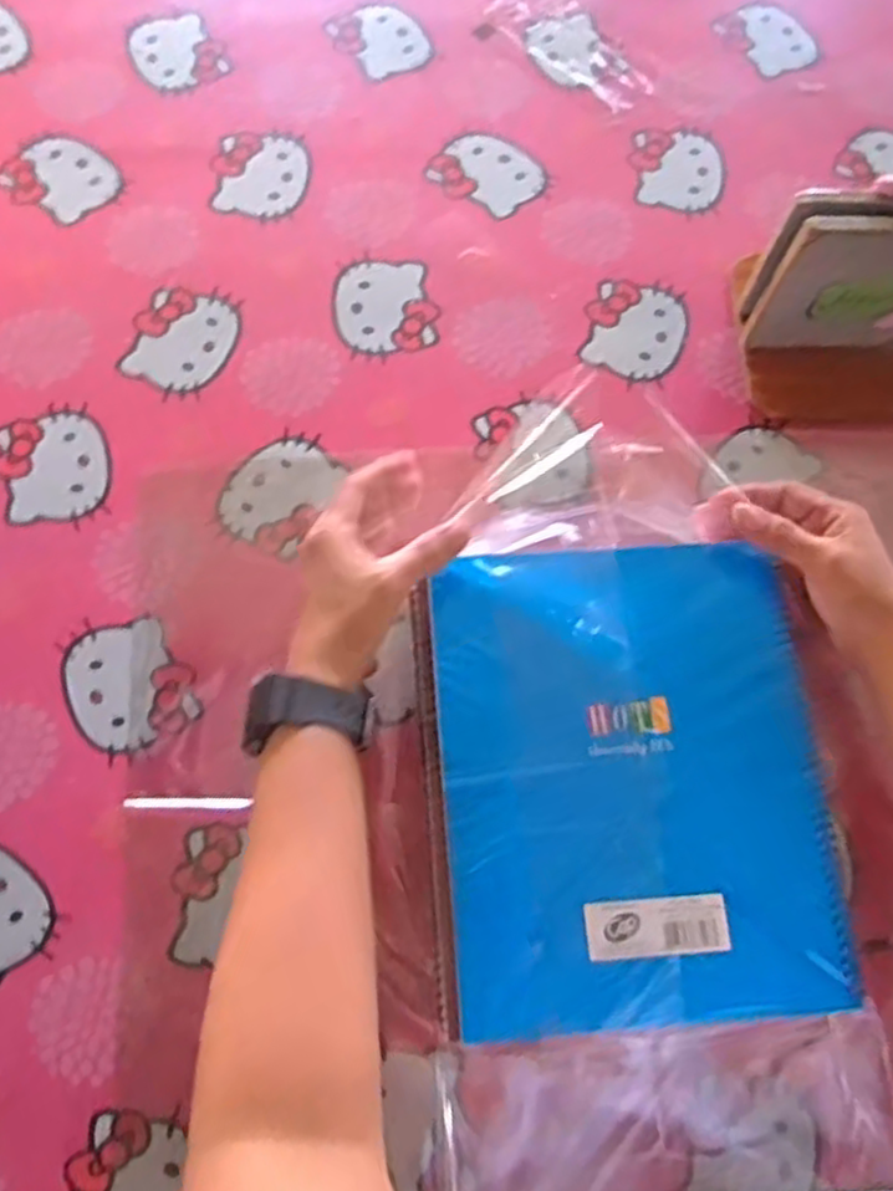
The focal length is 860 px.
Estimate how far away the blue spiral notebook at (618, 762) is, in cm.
45.3
